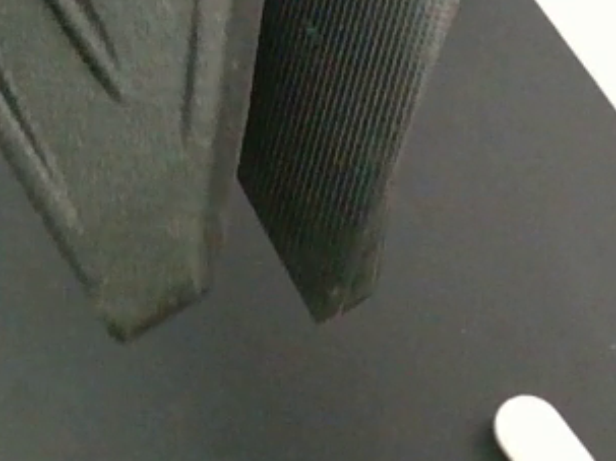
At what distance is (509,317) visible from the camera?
0.532 meters

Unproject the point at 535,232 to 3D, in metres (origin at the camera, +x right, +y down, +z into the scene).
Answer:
(0.156, 0.002, 0.601)

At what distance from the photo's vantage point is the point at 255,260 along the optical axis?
0.476 metres

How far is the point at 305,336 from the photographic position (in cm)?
45.6

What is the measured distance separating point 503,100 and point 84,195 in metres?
0.630

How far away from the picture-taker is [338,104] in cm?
14.6

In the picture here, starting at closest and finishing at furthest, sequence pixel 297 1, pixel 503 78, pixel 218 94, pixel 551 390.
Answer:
pixel 218 94, pixel 297 1, pixel 551 390, pixel 503 78

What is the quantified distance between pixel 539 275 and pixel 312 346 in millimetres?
194

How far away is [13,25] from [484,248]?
49.6 centimetres

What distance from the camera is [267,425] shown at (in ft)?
1.346

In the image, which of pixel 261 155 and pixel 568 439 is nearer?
pixel 261 155

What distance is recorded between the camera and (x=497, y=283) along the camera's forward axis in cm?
54.8

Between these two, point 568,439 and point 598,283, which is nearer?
point 568,439

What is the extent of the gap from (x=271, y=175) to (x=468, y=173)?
18.67 inches

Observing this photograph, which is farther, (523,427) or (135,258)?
(523,427)

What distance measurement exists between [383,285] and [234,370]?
4.72 inches

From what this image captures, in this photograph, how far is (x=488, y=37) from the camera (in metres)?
0.756

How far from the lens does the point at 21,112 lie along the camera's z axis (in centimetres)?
9.4

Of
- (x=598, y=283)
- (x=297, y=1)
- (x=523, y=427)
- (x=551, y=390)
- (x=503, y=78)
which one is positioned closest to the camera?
(x=297, y=1)

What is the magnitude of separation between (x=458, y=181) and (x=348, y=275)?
45.4 centimetres

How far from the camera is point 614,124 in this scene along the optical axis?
2.463 feet

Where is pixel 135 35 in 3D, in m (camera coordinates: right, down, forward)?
(-0.018, -0.020, 0.095)

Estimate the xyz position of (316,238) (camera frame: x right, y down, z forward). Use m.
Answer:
(0.002, 0.002, 0.157)
